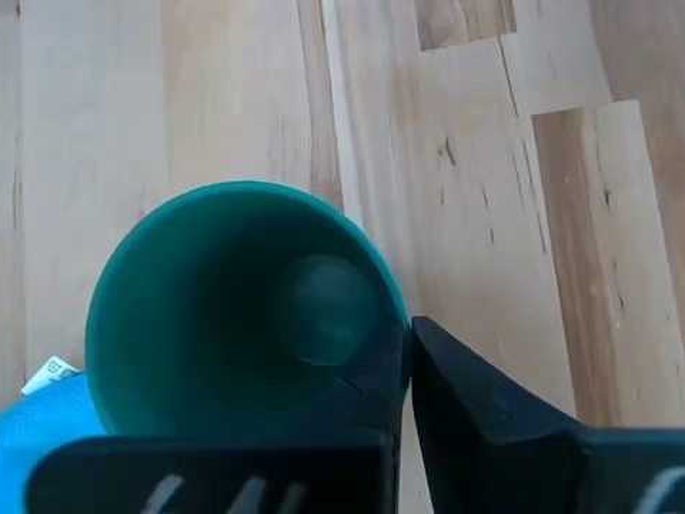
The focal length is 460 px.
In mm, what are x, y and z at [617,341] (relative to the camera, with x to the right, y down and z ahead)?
(112, 35, 182)

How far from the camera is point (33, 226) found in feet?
0.84

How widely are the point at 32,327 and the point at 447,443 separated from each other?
0.25m

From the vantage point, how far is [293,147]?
0.22 metres

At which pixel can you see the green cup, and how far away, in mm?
[243,309], 148 mm

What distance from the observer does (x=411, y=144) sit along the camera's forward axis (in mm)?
210

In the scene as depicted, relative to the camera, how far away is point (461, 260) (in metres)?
0.20

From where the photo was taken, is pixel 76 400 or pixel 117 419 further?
pixel 76 400

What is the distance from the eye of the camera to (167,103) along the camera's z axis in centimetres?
24.3

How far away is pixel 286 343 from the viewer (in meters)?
0.16

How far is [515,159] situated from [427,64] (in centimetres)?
6.0

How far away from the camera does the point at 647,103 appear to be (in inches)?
7.40

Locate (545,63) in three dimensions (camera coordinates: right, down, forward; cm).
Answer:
(9.0, -8.5, 19.9)

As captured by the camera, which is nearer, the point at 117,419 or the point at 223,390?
the point at 117,419

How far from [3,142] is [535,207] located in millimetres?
285

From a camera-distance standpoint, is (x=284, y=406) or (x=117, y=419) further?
(x=284, y=406)

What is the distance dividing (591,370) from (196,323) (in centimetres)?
15.5

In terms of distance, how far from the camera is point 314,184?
220 mm
